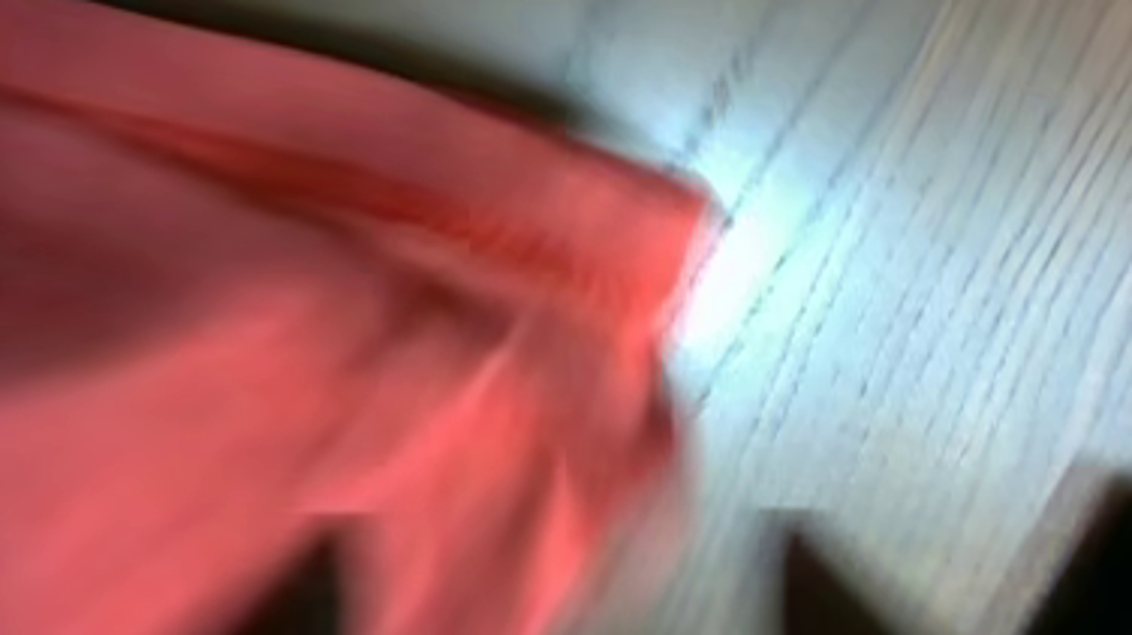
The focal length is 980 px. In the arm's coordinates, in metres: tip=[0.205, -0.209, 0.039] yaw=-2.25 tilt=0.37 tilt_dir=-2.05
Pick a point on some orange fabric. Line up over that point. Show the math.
Orange fabric: at (100, 296)
Where the gripper would land: (431, 365)
Gap right in the image ≈ -0.041 m
Gap up in the image ≈ 0.017 m
Image right, in the arm's axes = (cos(yaw), sin(yaw)) = (cos(-2.25), sin(-2.25)) = (-0.628, -0.778)
Image up, in the arm's axes = (-sin(yaw), cos(yaw)) = (0.778, -0.628)
Move = gap right · image right + gap up · image up = -0.041 · (-0.628, -0.778) + 0.017 · (0.778, -0.628) = (0.039, 0.021) m
New position = tip + move = (0.205, -0.209) + (0.039, 0.021) = (0.244, -0.188) m
Distance to move = √(0.039² + 0.021²) = 0.044 m
Lined up before moving (within 0.02 m)? 0.044 ≥ 0.02, so no
